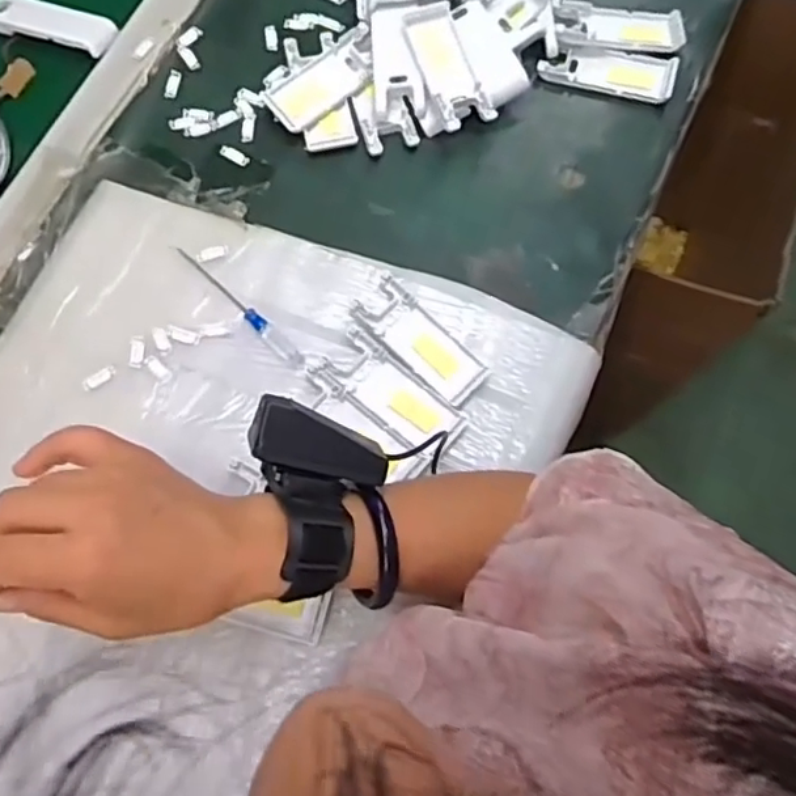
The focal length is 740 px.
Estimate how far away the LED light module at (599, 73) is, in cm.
58.7
